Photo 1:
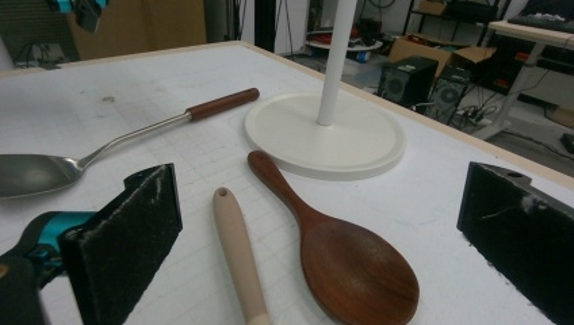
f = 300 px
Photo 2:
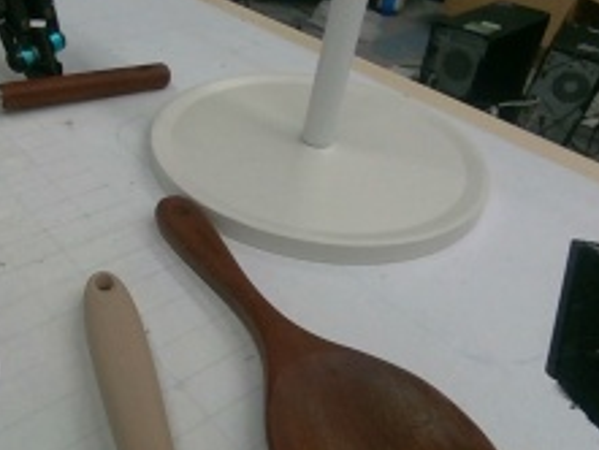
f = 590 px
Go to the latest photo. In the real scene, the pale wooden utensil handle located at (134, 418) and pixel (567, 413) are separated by 170 millimeters, point to point.
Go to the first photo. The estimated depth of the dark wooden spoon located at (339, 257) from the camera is 212 millimeters.
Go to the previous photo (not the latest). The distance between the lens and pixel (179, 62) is 584 millimeters.
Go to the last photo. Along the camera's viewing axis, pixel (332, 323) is 266 millimeters out.
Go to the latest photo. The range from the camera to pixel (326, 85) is 348 millimeters.
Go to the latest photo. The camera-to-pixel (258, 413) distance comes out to 220 millimeters.
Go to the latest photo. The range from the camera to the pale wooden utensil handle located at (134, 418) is 192 millimeters.
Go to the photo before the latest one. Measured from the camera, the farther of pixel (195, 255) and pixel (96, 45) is pixel (96, 45).
